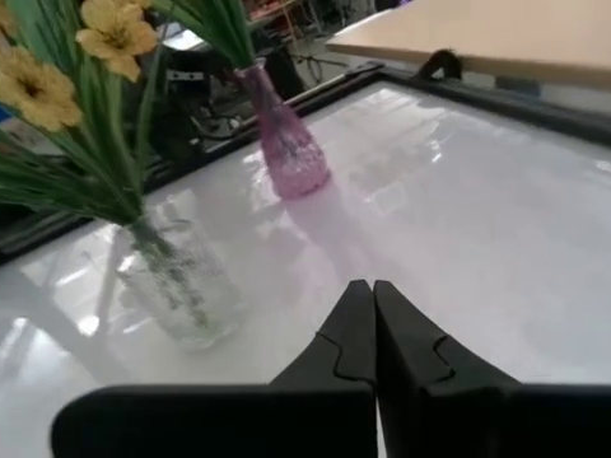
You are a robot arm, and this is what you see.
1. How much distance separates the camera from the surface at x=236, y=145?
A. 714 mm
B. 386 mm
A.
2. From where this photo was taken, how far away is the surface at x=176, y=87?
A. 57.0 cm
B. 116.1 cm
A.
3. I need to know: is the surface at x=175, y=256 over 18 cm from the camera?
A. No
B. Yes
B.
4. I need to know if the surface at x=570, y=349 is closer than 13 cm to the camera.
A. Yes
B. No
B.
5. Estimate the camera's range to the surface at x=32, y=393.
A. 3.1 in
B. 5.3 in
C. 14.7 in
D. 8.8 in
C.
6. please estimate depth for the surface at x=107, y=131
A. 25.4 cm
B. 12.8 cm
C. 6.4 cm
A.
